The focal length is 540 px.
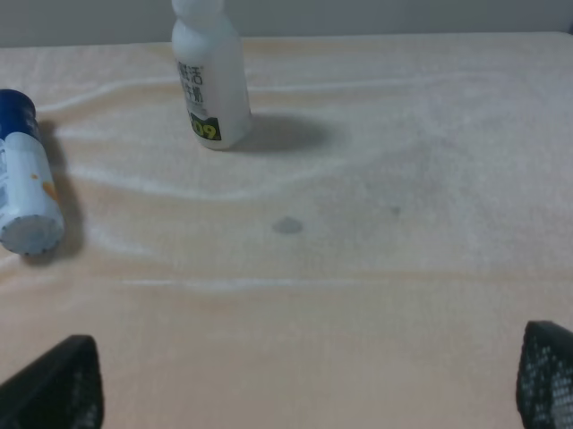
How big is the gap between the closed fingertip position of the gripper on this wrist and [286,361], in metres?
0.273

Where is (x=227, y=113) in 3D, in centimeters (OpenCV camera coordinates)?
(-5.5, -9.3, 49.7)

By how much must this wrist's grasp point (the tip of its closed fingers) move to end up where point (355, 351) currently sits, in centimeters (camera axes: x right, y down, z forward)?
(4.5, 6.7, 26.6)

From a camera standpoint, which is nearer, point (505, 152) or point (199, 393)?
point (199, 393)

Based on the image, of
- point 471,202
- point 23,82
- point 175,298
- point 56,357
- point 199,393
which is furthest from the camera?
point 23,82

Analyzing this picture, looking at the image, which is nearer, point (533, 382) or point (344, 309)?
point (533, 382)

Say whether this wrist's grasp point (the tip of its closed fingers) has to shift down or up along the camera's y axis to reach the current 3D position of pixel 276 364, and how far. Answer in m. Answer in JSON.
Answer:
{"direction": "down", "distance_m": 0.075}

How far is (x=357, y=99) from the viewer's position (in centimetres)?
56.7

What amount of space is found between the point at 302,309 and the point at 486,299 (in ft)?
0.451

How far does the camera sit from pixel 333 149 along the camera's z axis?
1.705 ft

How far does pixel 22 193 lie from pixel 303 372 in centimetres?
25.8

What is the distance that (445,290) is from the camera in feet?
1.361

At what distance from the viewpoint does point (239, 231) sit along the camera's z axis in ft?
1.509

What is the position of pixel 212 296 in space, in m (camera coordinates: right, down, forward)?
(-0.058, 0.062, 0.420)

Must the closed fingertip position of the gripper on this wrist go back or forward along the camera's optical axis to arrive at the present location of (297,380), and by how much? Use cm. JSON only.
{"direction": "forward", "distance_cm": 25.5}

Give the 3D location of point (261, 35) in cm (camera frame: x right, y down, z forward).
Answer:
(-3.1, -21.3, 64.8)

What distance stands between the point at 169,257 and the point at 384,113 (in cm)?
26.1

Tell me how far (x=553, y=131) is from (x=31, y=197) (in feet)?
1.533

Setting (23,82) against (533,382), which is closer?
(533,382)

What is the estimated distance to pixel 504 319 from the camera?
39.8 centimetres

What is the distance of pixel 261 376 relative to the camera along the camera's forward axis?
0.377 m

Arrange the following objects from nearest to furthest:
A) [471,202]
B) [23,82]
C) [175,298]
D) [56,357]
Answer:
[56,357]
[175,298]
[471,202]
[23,82]

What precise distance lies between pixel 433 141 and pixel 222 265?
0.237 meters

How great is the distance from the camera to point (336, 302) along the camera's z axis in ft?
1.352

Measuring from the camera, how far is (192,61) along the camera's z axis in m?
0.451

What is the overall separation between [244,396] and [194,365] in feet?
0.141

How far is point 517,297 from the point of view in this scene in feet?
1.344
